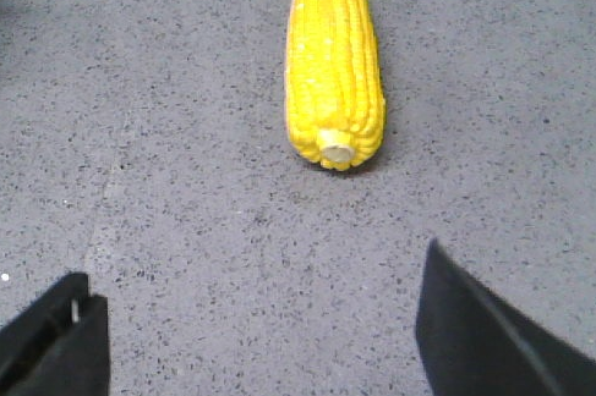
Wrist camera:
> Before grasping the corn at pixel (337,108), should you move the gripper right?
yes
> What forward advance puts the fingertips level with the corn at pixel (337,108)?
Approx. 7.1 in.
